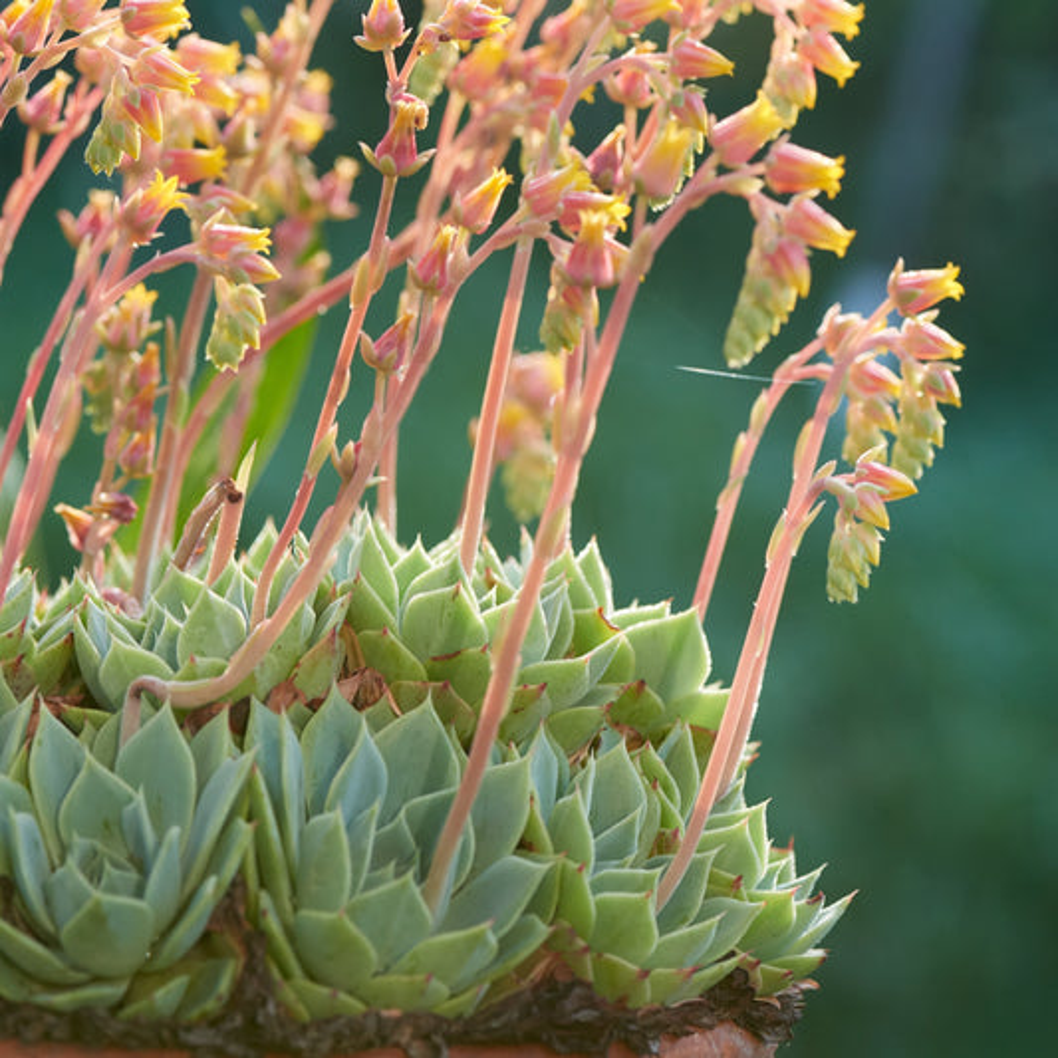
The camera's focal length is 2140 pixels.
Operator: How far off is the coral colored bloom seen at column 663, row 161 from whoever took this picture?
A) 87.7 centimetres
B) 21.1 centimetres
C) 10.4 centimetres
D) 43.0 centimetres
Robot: D)
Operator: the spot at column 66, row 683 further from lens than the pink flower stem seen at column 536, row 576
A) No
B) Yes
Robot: B)
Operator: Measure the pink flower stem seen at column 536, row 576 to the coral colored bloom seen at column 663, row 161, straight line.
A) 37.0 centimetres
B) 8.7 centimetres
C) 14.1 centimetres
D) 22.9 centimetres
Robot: B)
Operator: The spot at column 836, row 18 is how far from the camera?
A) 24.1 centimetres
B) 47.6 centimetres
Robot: B)
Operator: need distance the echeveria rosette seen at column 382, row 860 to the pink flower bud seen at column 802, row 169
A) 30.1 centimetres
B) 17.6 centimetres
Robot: B)
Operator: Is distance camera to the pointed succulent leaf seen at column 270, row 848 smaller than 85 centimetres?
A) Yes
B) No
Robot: A)
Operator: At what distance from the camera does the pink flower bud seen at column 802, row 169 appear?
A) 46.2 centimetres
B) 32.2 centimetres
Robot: A)
